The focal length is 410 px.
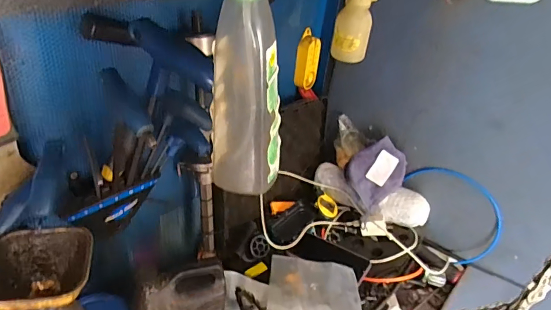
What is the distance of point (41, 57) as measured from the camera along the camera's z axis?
0.45 metres

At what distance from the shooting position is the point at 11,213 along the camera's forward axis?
0.44 meters

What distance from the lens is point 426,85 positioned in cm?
82.7

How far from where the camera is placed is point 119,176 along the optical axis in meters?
0.52

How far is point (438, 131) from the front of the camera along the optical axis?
841 mm

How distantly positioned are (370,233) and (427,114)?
0.883ft

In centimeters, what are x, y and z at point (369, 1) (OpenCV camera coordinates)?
(10.3, -16.9, 45.3)

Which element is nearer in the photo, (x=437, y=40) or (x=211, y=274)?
(x=211, y=274)

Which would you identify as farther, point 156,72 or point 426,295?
point 426,295

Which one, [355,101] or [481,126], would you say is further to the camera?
[355,101]

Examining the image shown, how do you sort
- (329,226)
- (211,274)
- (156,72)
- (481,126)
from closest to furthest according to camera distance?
(156,72)
(211,274)
(481,126)
(329,226)

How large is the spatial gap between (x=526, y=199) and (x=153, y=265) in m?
0.67

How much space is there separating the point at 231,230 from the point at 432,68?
50.3 centimetres

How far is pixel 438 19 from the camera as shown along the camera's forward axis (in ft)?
2.49

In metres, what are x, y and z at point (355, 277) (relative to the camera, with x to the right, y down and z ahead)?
(0.143, 0.218, 0.733)

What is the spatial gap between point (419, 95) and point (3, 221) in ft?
2.42

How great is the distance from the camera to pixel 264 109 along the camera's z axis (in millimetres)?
333

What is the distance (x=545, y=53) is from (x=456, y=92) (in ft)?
0.55

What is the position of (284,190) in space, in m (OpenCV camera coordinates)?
(0.019, 0.077, 0.889)

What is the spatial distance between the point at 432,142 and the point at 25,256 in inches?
29.04

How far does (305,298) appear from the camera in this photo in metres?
0.67

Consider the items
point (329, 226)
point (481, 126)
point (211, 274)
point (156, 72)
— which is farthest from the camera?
point (329, 226)

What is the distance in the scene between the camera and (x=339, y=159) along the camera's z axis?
94.5cm
